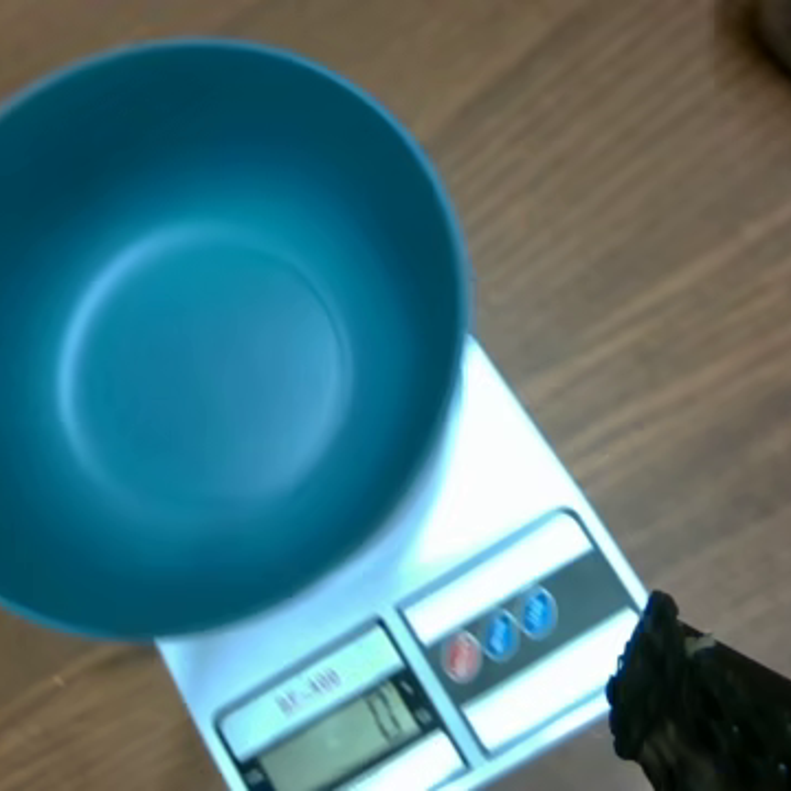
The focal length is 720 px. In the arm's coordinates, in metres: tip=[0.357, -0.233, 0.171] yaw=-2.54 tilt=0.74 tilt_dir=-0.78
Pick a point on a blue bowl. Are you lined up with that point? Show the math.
Blue bowl: pixel (172, 304)
Going straight down, the gripper lands at: (365, 615)
Error right in the picture ≈ -0.065 m
Error up in the picture ≈ 0.105 m
Picture right, in the arm's axes = (cos(yaw), sin(yaw)) = (cos(-2.54), sin(-2.54)) = (-0.824, -0.566)
Picture up, in the arm's axes = (-sin(yaw), cos(yaw)) = (0.566, -0.824)
Move = error right · picture right + error up · picture up = -0.065 · (-0.824, -0.566) + 0.105 · (0.566, -0.824) = (0.113, -0.050) m
New position = tip + move = (0.357, -0.233) + (0.113, -0.050) = (0.470, -0.283) m
Distance to move = √(0.113² + (-0.050)²) = 0.124 m
Lined up (within 0.02 m)? 0.124 ≥ 0.02, so no
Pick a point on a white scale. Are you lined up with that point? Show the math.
White scale: pixel (411, 677)
Going straight down, the gripper lands at: (365, 615)
Error right in the picture ≈ 0.014 m
Error up in the picture ≈ -0.020 m
Picture right, in the arm's axes = (cos(yaw), sin(yaw)) = (cos(-2.54), sin(-2.54)) = (-0.824, -0.566)
Picture up, in the arm's axes = (-sin(yaw), cos(yaw)) = (0.566, -0.824)
Move = error right · picture right + error up · picture up = 0.014 · (-0.824, -0.566) + (-0.020) · (0.566, -0.824) = (-0.023, 0.009) m
New position = tip + move = (0.357, -0.233) + (-0.023, 0.009) = (0.334, -0.224) m
Distance to move = √((-0.023)² + 0.009²) = 0.025 m
Lined up (within 0.02 m)? 0.025 ≥ 0.02, so no
